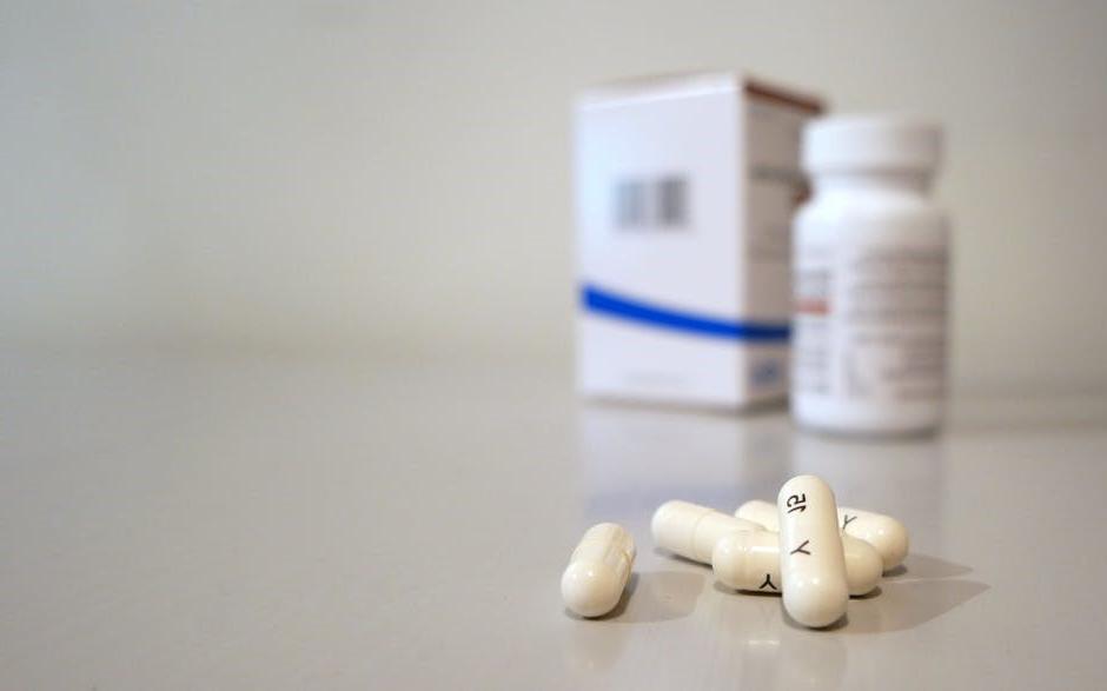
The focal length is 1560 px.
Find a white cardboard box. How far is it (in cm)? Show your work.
Pixel: (687, 237)
Opposite edges: (677, 402), (694, 74)
Apparent span = √((694 - 677)² + (402 - 74)²) = 328 px
True span ≈ 8.5 cm
Distance from the camera = focal length · true span / apparent span = 1560 · 8.5 / 328 = 40.4 cm
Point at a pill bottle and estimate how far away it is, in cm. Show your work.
Pixel: (870, 278)
Opposite edges: (868, 433), (873, 115)
Apparent span = √((873 - 868)² + (433 - 115)²) = 318 px
True span ≈ 7.2 cm
Distance from the camera = focal length · true span / apparent span = 1560 · 7.2 / 318 = 35.3 cm
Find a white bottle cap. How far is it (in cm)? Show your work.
Pixel: (870, 144)
Opposite edges: (803, 145), (941, 143)
Apparent span = √((941 - 803)² + (145 - 143)²) = 138 px
True span ≈ 3.1 cm
Distance from the camera = focal length · true span / apparent span = 1560 · 3.1 / 138 = 35.0 cm
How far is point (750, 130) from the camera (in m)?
0.39
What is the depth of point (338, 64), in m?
0.46
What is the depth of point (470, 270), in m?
0.53
